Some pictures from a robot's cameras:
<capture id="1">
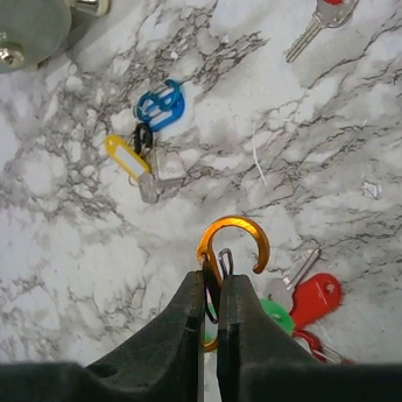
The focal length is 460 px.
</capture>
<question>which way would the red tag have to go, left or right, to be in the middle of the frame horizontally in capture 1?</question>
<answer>left</answer>
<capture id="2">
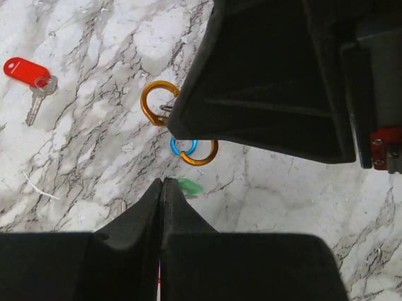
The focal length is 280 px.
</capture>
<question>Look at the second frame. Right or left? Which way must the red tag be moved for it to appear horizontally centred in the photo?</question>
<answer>right</answer>
